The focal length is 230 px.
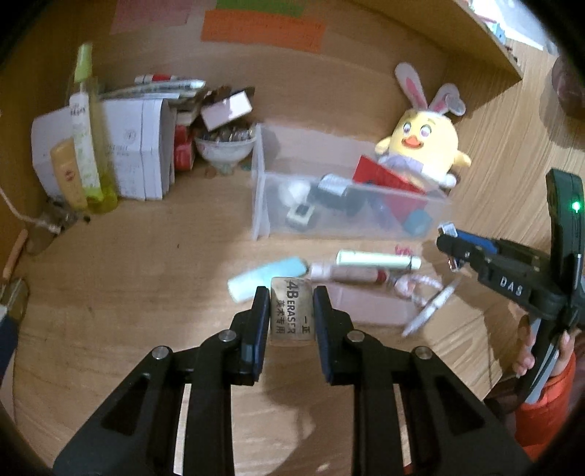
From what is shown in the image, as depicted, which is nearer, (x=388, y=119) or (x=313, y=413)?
(x=313, y=413)

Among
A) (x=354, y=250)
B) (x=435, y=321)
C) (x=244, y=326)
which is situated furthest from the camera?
(x=354, y=250)

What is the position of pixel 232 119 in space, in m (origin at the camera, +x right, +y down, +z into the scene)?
(-0.089, -0.175, 0.295)

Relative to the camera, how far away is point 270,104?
35.9cm

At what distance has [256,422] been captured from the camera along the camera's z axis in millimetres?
110

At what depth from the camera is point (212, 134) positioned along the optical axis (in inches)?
11.57

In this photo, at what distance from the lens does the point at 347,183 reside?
8.13 inches

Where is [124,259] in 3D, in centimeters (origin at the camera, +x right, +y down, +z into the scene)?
(-17.1, 2.3, 18.1)

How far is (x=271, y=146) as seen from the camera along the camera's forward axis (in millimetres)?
321

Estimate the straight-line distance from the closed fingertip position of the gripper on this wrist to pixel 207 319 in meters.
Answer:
0.08

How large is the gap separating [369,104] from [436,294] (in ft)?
1.28

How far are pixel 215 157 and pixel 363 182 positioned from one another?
0.808ft

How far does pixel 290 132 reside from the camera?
0.31 meters

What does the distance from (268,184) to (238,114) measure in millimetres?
179

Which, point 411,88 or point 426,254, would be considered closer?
point 426,254

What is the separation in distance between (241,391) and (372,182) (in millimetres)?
323

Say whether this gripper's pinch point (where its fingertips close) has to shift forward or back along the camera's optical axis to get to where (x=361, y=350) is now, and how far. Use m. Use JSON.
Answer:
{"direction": "back", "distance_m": 0.065}

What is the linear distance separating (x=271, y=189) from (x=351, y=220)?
0.10m

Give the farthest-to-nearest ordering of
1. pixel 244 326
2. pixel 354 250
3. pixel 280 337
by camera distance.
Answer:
pixel 354 250, pixel 280 337, pixel 244 326

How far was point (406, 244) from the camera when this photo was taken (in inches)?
11.09

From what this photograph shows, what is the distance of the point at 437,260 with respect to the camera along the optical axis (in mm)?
270

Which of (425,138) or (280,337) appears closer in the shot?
(280,337)

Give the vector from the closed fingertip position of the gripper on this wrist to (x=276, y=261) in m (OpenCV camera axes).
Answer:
(-0.015, -0.010, 0.091)

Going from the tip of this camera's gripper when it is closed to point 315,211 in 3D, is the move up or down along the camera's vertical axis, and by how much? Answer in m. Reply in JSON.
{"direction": "up", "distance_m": 0.060}

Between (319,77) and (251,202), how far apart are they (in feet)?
0.91

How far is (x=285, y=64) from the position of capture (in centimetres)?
31.0

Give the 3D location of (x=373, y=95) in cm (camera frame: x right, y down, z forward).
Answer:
(17.1, -29.7, 38.1)
